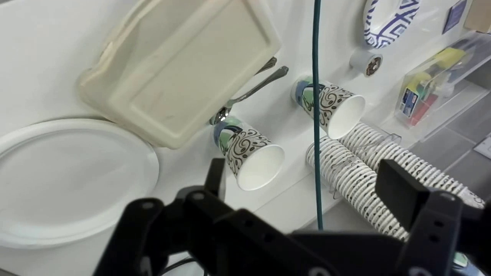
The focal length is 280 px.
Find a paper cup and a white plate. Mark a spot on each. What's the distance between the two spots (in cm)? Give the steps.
Paper cup: at (254, 156), depth ≈ 39.5 cm
White plate: at (79, 168), depth ≈ 37.8 cm
Difference in the image plane ≈ 23.7 cm
Depth difference = 39.5 − 37.8 = 1.7 cm
Straight-line distance = √(difference in the image plane² + depth difference²) = √(23.7² + 1.7²) = 23.8 cm
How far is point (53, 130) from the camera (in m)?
0.326
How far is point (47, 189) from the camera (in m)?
0.371
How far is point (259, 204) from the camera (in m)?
0.729
